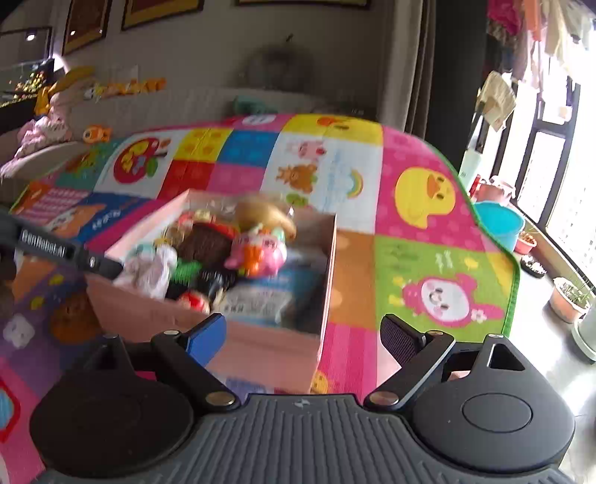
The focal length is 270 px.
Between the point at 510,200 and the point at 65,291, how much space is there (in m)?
3.366

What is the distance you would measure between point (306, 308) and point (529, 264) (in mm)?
2113

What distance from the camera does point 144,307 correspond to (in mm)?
172

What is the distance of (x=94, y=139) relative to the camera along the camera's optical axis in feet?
3.872

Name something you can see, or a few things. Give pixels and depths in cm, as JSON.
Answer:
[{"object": "blue basin", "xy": [499, 227], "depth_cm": 93.9}, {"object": "box", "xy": [261, 350], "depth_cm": 17.2}]

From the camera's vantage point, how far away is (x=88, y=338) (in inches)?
7.73

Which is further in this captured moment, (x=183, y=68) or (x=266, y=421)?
(x=183, y=68)

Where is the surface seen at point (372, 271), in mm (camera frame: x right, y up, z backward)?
(92, -26, -352)

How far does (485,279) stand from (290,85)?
1.156 meters

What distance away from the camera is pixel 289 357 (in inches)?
6.80

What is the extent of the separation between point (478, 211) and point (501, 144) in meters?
2.570

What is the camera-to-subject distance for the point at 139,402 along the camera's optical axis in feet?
0.159

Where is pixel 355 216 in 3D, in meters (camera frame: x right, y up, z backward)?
(0.090, 0.059, -0.452)

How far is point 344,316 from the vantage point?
0.919 ft

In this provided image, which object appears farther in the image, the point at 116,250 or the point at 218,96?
the point at 218,96

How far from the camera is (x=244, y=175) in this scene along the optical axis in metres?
0.477

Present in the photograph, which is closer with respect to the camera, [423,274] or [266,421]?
[266,421]

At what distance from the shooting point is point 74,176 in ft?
1.669
